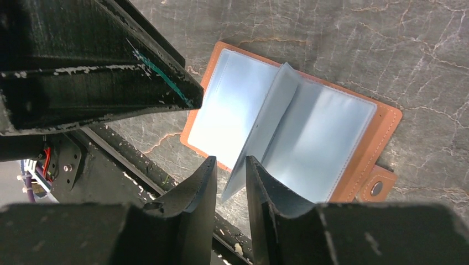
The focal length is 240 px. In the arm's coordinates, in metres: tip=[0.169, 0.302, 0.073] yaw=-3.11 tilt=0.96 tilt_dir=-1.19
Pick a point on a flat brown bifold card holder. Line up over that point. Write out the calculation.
Flat brown bifold card holder: pixel (382, 138)
Spot straight below the gripper: (265, 152)
Error right in the image ~ 0.086 m
Error up in the image ~ 0.013 m
Image right, in the arm's axes = (cos(yaw), sin(yaw)) = (cos(-3.11), sin(-3.11)) = (-1.000, -0.032)
Image up, in the arm's axes = (-sin(yaw), cos(yaw)) = (0.032, -1.000)
Move = error right * image right + error up * image up = 0.086 * (-1.000, -0.032) + 0.013 * (0.032, -1.000) = (-0.086, -0.016) m
New position = tip + move = (0.169, 0.302) + (-0.086, -0.016) = (0.083, 0.286) m
Distance to move = sqrt((-0.086)**2 + (-0.016)**2) = 0.087 m
Lined up before the move (within 0.02 m)? 0.087 >= 0.02, so no
